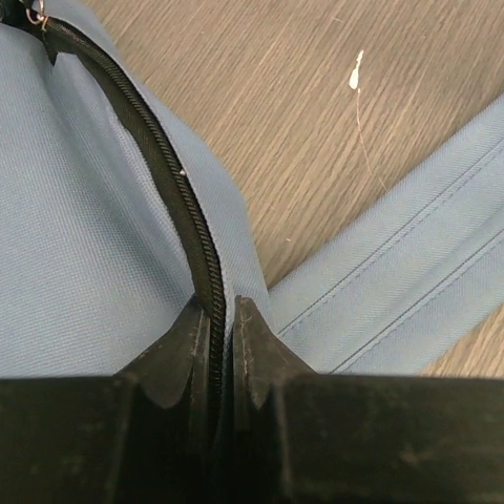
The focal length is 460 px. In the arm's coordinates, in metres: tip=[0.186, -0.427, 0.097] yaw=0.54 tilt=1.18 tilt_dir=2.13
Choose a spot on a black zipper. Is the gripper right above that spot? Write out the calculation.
Black zipper: pixel (60, 36)
Where the gripper would land: (219, 309)
Gap right in the image ≈ -0.069 m
Gap up in the image ≈ 0.120 m
Image right, in the arm's axes = (cos(yaw), sin(yaw)) = (cos(0.54), sin(0.54)) = (0.858, 0.514)
Image up, in the arm's axes = (-sin(yaw), cos(yaw)) = (-0.514, 0.858)
Move = gap right * image right + gap up * image up = -0.069 * (0.858, 0.514) + 0.120 * (-0.514, 0.858) = (-0.121, 0.067) m
New position = tip + move = (0.186, -0.427) + (-0.121, 0.067) = (0.065, -0.360) m
Length of the move = sqrt((-0.121)^2 + 0.067^2) = 0.138 m
Lined up (within 0.02 m)? 0.138 >= 0.02, so no
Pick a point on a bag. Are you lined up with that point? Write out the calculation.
Bag: pixel (17, 217)
Where the gripper would land: (219, 309)
Gap right in the image ≈ -0.081 m
Gap up in the image ≈ 0.040 m
Image right, in the arm's axes = (cos(yaw), sin(yaw)) = (cos(0.54), sin(0.54)) = (0.858, 0.514)
Image up, in the arm's axes = (-sin(yaw), cos(yaw)) = (-0.514, 0.858)
Move = gap right * image right + gap up * image up = -0.081 * (0.858, 0.514) + 0.040 * (-0.514, 0.858) = (-0.090, -0.007) m
New position = tip + move = (0.186, -0.427) + (-0.090, -0.007) = (0.096, -0.434) m
Length of the move = sqrt((-0.090)^2 + (-0.007)^2) = 0.090 m
Lined up (within 0.02 m)? 0.090 >= 0.02, so no
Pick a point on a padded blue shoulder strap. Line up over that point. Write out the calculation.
Padded blue shoulder strap: pixel (499, 202)
Where the gripper would land: (219, 309)
Gap right in the image ≈ 0.140 m
Gap up in the image ≈ 0.069 m
Image right, in the arm's axes = (cos(yaw), sin(yaw)) = (cos(0.54), sin(0.54)) = (0.858, 0.514)
Image up, in the arm's axes = (-sin(yaw), cos(yaw)) = (-0.514, 0.858)
Move = gap right * image right + gap up * image up = 0.140 * (0.858, 0.514) + 0.069 * (-0.514, 0.858) = (0.085, 0.131) m
New position = tip + move = (0.186, -0.427) + (0.085, 0.131) = (0.271, -0.296) m
Length of the move = sqrt(0.085^2 + 0.131^2) = 0.156 m
Lined up to begin with (within 0.02 m)? 0.156 >= 0.02, so no
